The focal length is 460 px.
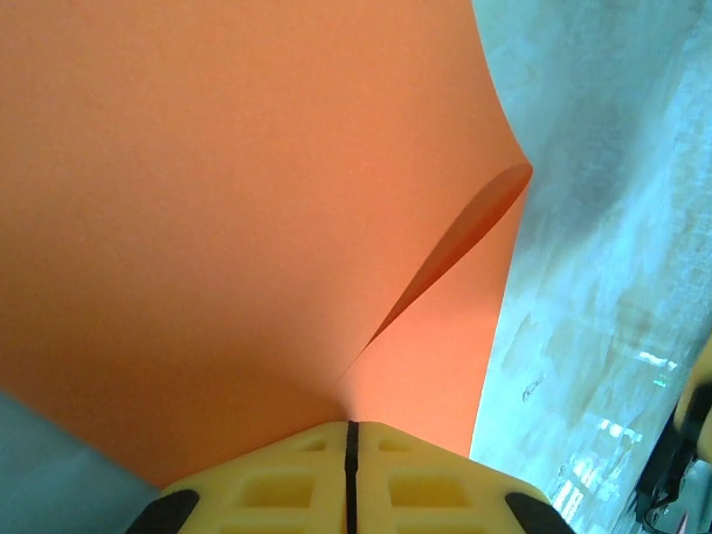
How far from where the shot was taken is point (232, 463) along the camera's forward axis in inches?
2.82

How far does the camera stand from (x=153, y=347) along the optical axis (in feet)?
0.203

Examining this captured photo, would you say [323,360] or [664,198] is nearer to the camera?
[323,360]

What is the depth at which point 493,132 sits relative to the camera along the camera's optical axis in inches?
4.17

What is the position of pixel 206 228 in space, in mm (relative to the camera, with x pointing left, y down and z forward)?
(21, -5, 64)

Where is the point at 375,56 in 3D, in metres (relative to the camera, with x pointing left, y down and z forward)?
(-0.003, -0.035, 0.078)

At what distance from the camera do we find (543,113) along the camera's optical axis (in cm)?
11.9

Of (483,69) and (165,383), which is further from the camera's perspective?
(483,69)

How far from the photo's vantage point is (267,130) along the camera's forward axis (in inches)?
2.63

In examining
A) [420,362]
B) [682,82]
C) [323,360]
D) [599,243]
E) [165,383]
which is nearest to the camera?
[165,383]

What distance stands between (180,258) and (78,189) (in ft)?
0.049

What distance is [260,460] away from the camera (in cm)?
7.2

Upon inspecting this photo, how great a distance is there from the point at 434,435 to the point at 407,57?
0.089 metres

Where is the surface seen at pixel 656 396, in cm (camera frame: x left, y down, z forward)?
(-19.5, 8.4, 29.7)

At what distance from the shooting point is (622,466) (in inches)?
10.86

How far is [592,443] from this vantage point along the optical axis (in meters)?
0.221

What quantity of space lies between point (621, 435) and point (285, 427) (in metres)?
0.246

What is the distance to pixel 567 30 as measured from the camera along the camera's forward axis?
119 mm

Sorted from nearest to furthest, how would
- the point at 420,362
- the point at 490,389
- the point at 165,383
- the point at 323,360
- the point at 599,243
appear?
the point at 165,383 < the point at 323,360 < the point at 420,362 < the point at 490,389 < the point at 599,243

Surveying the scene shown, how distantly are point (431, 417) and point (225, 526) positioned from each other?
0.068 meters

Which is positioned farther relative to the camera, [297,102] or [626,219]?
[626,219]

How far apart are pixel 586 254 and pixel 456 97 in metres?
0.094
